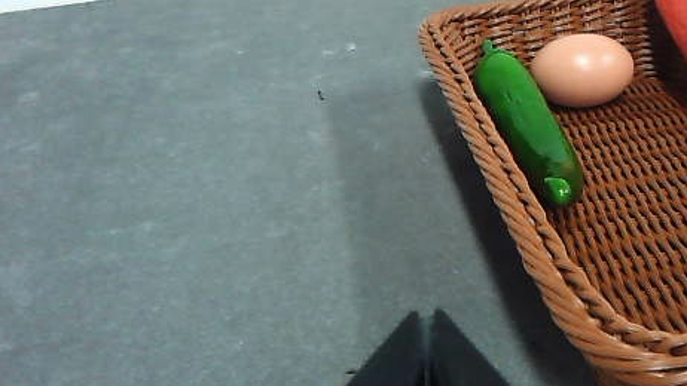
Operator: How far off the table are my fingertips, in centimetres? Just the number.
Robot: 12.1
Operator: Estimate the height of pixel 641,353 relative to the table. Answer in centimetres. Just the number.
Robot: 6.5
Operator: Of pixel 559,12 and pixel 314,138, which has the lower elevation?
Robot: pixel 314,138
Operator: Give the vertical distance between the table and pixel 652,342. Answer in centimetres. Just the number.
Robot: 6.6
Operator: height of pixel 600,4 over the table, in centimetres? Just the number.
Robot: 5.6
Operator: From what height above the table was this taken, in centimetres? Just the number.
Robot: 21.3
